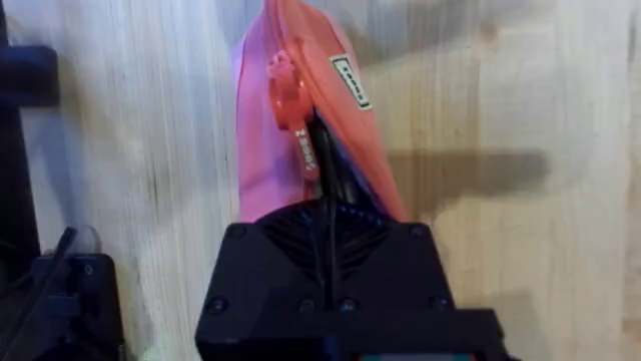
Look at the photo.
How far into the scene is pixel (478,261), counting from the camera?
25.9 cm
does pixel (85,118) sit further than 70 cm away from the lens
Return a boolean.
false
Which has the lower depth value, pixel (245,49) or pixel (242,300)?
pixel (242,300)
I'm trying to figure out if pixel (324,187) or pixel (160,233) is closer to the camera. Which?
pixel (324,187)
